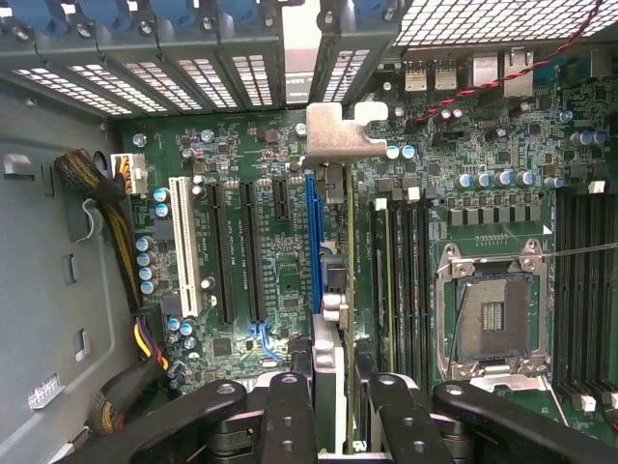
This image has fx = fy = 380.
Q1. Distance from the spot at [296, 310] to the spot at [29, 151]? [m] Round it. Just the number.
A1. 0.17

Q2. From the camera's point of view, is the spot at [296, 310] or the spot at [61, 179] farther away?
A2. spot at [296, 310]

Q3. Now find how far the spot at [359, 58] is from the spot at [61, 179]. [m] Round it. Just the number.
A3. 0.15

